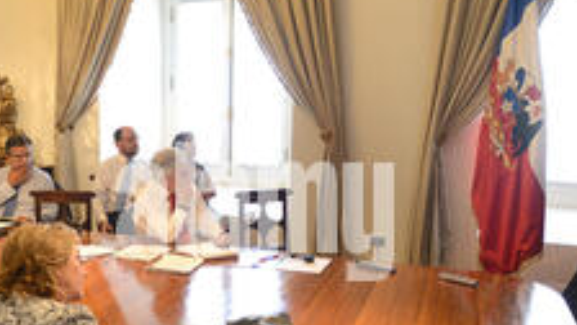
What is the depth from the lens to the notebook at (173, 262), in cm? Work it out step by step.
Edges: (153, 260), (200, 266)
Real size across the view ≈ 20.8 cm
Size in pixels = √((200 - 153)² + (266 - 260)²) = 47 px
Focal length ≈ 660 px
Depth = focal length · real size / size in pixels = 660 · 20.8 / 47 = 292.1 cm
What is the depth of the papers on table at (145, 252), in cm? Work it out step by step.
Edges: (115, 252), (166, 253)
Real size across the view ≈ 23.6 cm
Size in pixels = √((166 - 115)² + (253 - 252)²) = 51 px
Depth = focal length · real size / size in pixels = 660 · 23.6 / 51 = 305.4 cm
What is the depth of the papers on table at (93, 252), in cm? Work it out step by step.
Edges: (77, 253), (113, 250)
Real size across the view ≈ 16.8 cm
Size in pixels = √((113 - 77)² + (253 - 250)²) = 36 px
Depth = focal length · real size / size in pixels = 660 · 16.8 / 36 = 308.0 cm
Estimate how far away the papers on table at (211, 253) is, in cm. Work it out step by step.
Edges: (174, 250), (239, 251)
Real size across the view ≈ 29.7 cm
Size in pixels = √((239 - 174)² + (251 - 250)²) = 65 px
Depth = focal length · real size / size in pixels = 660 · 29.7 / 65 = 301.6 cm
